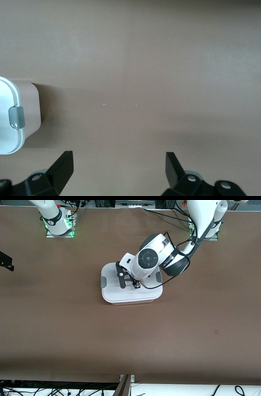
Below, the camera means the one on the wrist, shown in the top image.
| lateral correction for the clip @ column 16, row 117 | Left. |
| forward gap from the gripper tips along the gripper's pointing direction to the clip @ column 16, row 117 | 280 millimeters. |
